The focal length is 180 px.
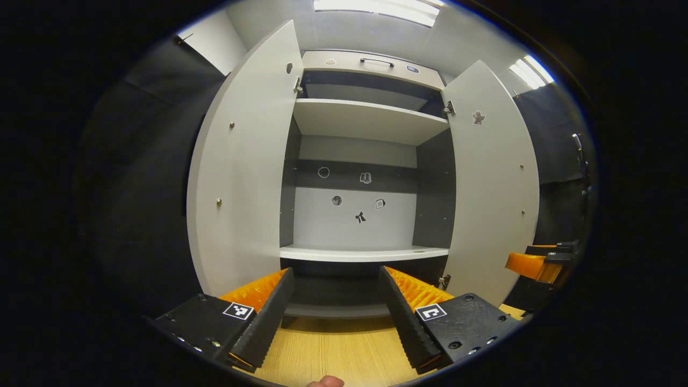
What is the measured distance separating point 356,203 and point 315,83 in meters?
0.491

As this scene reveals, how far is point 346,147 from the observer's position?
23.33 inches

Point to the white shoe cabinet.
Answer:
(371, 62)

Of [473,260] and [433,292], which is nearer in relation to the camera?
[433,292]

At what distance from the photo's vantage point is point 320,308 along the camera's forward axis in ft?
1.256

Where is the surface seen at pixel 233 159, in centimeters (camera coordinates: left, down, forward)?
(12.0, -4.6, 15.7)

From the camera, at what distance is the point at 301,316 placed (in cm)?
34.1

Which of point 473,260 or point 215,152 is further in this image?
point 473,260

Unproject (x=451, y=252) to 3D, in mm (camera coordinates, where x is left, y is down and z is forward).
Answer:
(-286, 170, 365)

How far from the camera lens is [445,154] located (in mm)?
438

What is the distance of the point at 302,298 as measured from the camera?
0.422m

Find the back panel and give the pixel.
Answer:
(354, 215)

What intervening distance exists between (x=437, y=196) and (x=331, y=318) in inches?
20.28

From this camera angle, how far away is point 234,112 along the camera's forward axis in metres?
0.137

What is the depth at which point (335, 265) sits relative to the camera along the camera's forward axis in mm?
575

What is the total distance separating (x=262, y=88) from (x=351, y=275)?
26.33 inches

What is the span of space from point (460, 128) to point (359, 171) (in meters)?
0.379

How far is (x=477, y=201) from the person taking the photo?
0.982ft

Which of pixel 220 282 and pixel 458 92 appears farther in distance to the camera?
pixel 458 92
